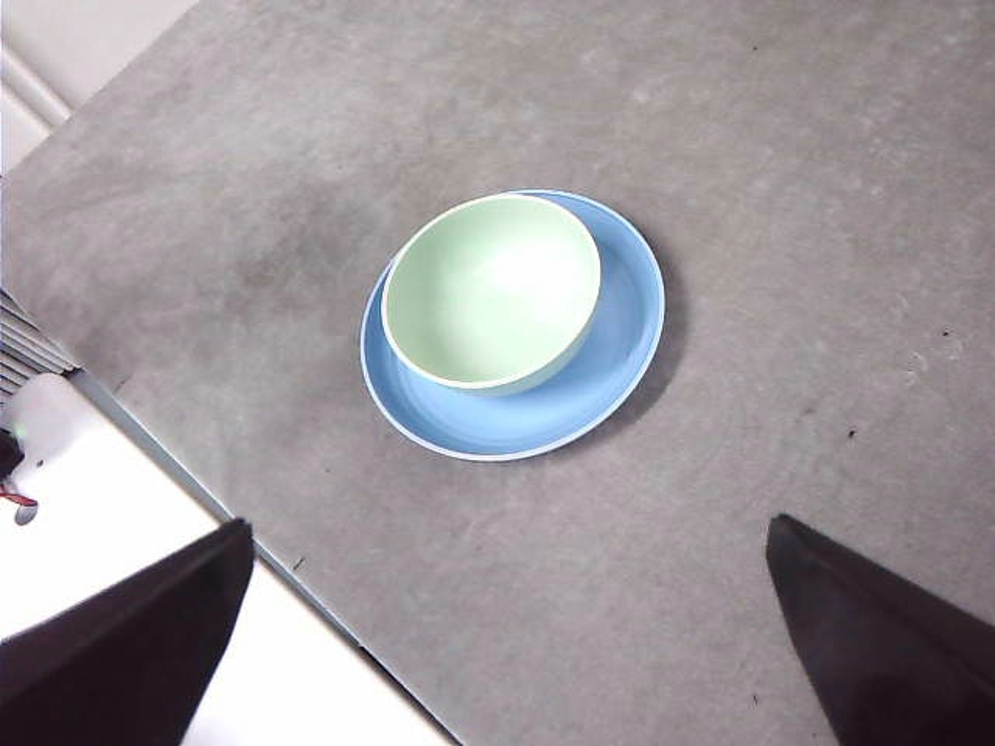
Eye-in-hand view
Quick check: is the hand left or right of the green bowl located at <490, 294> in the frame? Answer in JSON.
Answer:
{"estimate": "right"}
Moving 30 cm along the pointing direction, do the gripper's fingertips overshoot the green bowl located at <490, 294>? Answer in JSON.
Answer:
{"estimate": false}
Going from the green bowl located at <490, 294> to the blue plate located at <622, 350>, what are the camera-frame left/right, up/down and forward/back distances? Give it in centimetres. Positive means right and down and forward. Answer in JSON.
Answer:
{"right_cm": 8.3, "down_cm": 3.9, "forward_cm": -4.1}
